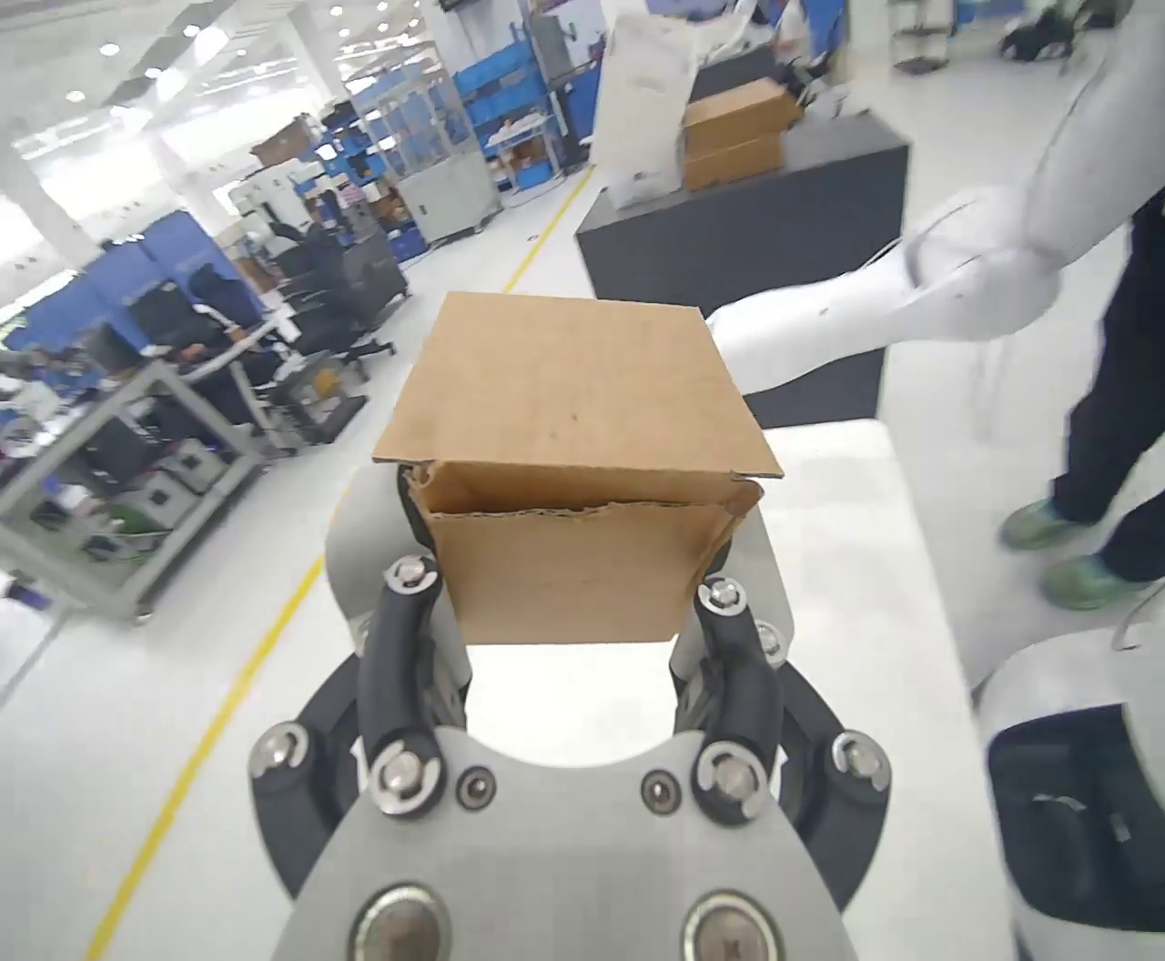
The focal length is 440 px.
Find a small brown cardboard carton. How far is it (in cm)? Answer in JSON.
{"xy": [584, 449], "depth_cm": 9.1}
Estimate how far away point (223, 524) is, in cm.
262.5
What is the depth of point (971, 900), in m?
0.306
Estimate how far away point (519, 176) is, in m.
6.069
